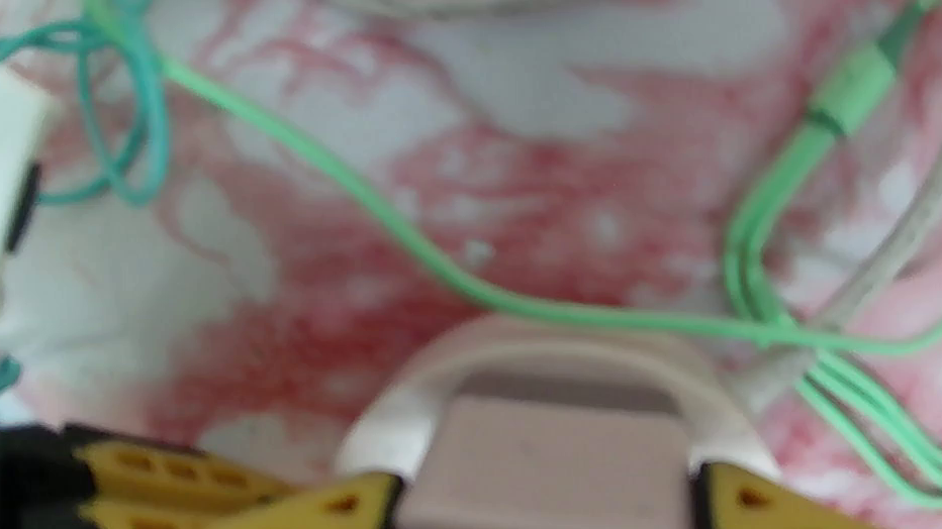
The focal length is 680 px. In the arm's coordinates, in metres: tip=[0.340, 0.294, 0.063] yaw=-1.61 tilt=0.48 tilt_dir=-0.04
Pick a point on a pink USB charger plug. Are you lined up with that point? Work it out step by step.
Pink USB charger plug: at (540, 502)
Going straight down, the gripper lands at: (565, 518)
Error right in the image ≈ -0.003 m
Error up in the image ≈ 0.009 m
Image right, in the arm's axes = (cos(yaw), sin(yaw)) = (cos(-1.61), sin(-1.61)) = (-0.039, -0.999)
Image up, in the arm's axes = (-sin(yaw), cos(yaw)) = (0.999, -0.039)
Move = error right × image right + error up × image up = -0.003 × (-0.039, -0.999) + 0.009 × (0.999, -0.039) = (0.009, 0.003) m
Target = tip + move = (0.340, 0.294) + (0.009, 0.003) = (0.349, 0.297) m
Distance to move = √(0.009² + 0.003²) = 0.009 m
Lined up (within 0.02 m)? 0.009 < 0.02, so yes
